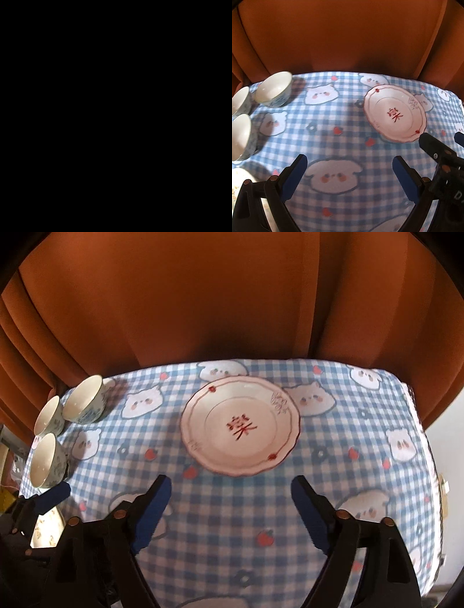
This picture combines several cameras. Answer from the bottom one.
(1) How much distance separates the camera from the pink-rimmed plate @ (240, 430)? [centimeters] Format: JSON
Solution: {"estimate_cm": 27.3}
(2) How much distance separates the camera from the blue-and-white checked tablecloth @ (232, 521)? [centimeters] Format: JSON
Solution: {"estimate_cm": 21.1}
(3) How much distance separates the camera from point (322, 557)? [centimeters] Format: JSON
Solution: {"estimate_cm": 16.9}
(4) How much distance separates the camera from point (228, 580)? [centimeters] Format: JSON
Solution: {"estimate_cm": 16.8}
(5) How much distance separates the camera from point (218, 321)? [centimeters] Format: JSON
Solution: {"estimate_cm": 28.8}
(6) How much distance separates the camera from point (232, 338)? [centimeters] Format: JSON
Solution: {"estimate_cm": 32.4}
